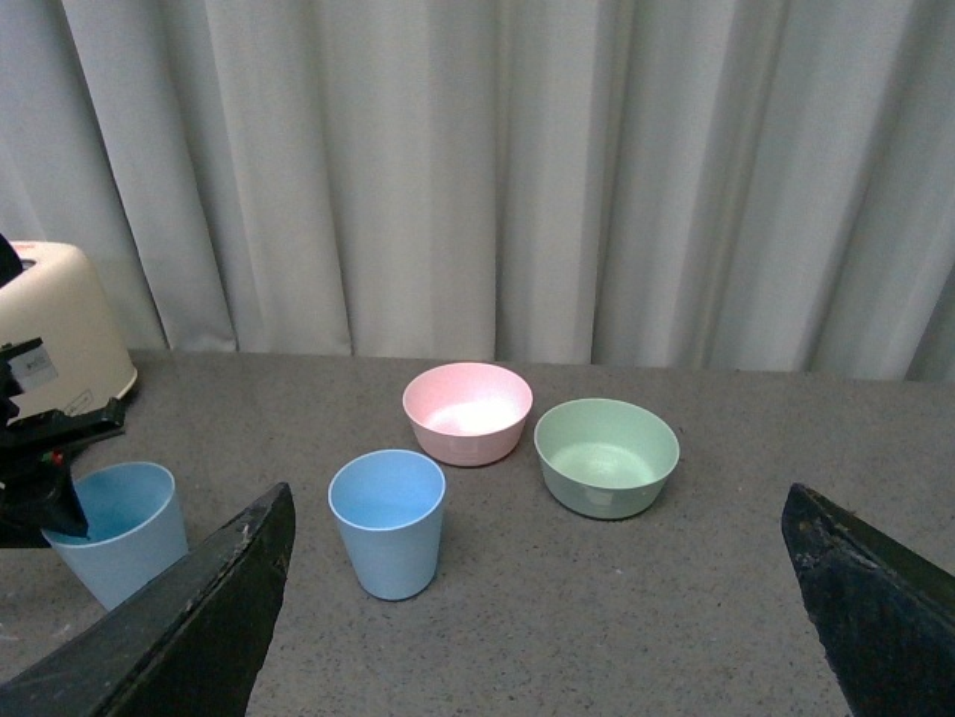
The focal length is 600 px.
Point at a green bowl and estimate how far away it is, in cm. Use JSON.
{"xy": [608, 451], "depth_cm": 54.7}
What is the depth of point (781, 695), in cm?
35.5
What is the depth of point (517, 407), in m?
0.575
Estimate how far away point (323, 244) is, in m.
0.642
